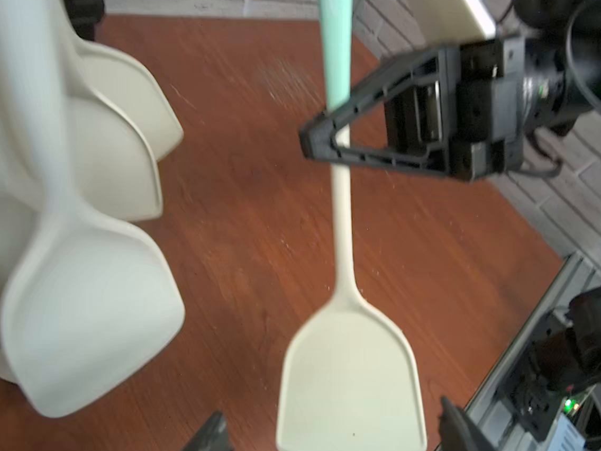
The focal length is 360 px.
From this vantage point, how far off is the surface at (290, 412)?
=> 9.3 inches.
Where along the depth axis is the surface at (430, 88), counting from the camera?
=> 7.7 inches.
how far away is the surface at (80, 287) from the camera in this shot
=> 8.0 inches.
Camera-to-surface at (53, 295) range?
=> 7.7 inches.
What depth does the camera see the surface at (101, 355) at?
=> 8.9 inches.
What's the depth of the surface at (271, 96) in this frame?
=> 22.7 inches.
